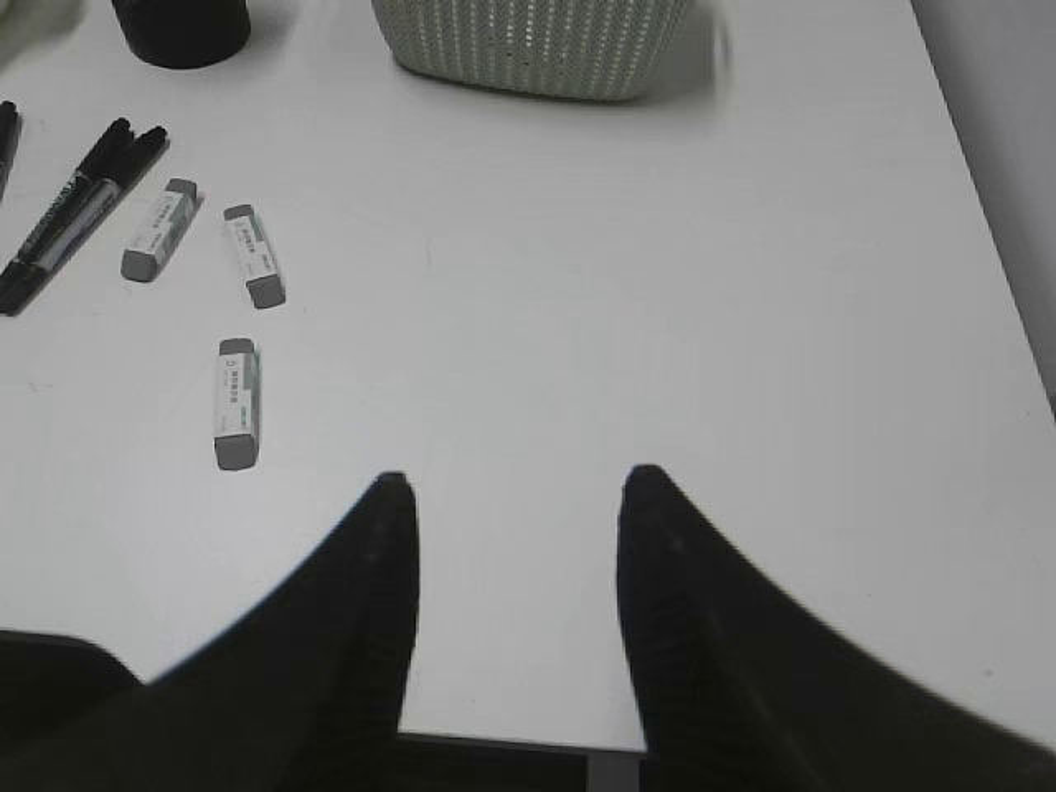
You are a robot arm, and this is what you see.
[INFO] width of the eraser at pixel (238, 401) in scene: 0.7 in.
